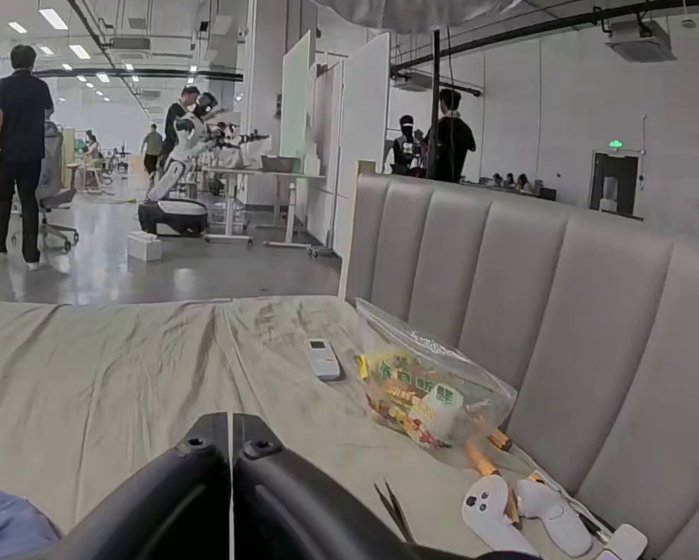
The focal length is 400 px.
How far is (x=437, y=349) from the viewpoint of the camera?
0.47 metres

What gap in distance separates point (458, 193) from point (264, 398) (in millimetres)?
494

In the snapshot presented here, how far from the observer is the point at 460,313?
705 mm

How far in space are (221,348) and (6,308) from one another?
0.55m

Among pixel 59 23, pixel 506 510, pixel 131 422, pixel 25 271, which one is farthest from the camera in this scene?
pixel 59 23

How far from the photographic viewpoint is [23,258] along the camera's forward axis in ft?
8.15

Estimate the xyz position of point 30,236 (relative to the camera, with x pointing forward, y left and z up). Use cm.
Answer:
(239.7, 243.0, 31.1)

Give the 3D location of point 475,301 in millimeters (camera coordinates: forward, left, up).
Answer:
(672, -216, -38)

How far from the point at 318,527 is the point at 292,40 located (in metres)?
6.39

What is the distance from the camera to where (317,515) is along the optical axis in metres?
0.07

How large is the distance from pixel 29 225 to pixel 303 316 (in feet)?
9.04

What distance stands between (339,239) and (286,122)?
1.67 metres

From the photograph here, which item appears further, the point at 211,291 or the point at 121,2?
the point at 121,2

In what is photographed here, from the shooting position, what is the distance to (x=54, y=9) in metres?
4.47

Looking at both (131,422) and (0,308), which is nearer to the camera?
(131,422)

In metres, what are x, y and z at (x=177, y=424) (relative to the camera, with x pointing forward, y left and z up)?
(0.517, 0.234, -0.213)

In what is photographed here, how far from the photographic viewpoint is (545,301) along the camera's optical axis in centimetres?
54.6

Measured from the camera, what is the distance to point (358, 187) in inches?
40.97

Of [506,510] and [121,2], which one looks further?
[121,2]

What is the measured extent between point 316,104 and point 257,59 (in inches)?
80.59

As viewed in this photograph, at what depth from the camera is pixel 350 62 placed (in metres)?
3.07

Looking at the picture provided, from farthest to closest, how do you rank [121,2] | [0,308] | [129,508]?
[121,2]
[0,308]
[129,508]

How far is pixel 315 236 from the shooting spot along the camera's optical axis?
4155mm
